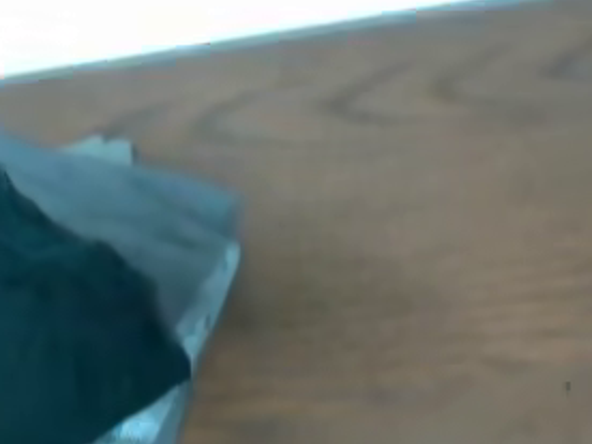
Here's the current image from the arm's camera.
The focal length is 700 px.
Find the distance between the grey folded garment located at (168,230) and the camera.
Looking through the camera, the grey folded garment located at (168,230) is about 45.8 cm away.

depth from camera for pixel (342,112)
Pixel (342,112) sits 58.4 cm from the camera.

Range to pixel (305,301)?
The camera is separated from pixel (305,301) by 49.0 cm.

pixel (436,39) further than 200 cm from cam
no

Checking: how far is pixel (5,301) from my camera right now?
Pixel (5,301) has a depth from the camera of 38.1 cm.

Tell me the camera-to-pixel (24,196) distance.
The depth of pixel (24,196) is 46.5 cm.

